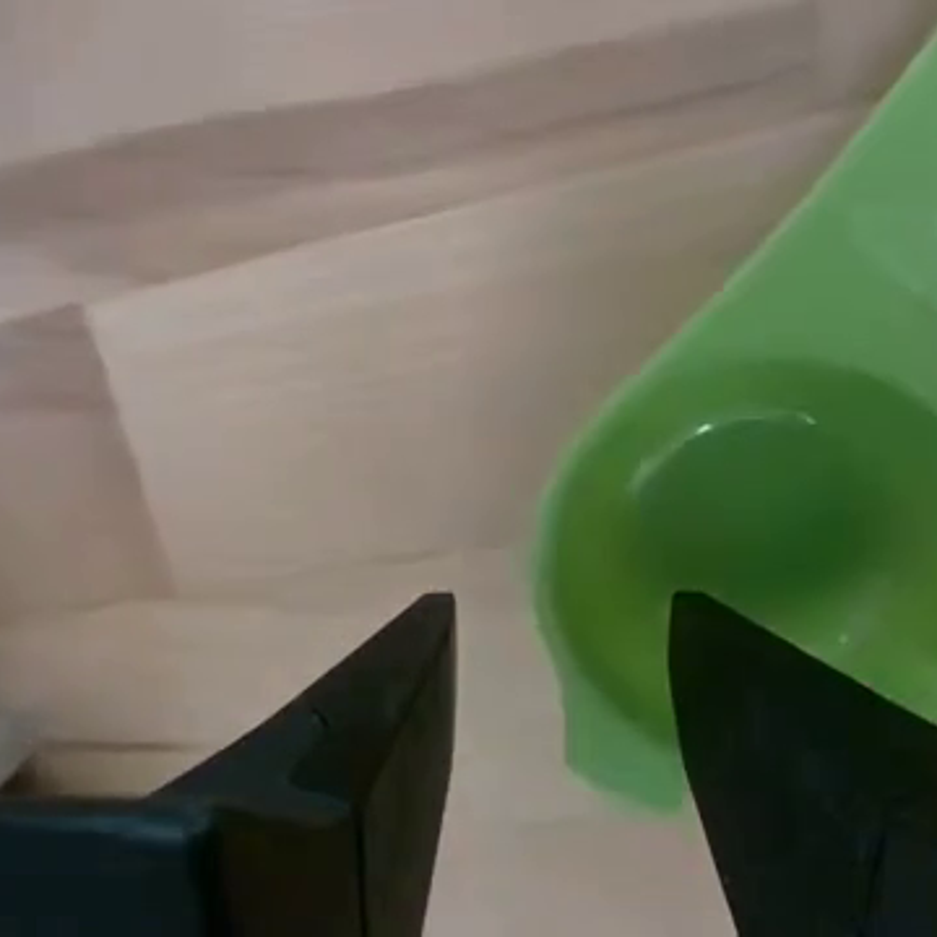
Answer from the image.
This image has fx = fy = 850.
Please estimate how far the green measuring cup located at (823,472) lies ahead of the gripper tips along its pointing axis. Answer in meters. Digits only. 0.009
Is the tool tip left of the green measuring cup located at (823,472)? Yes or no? yes
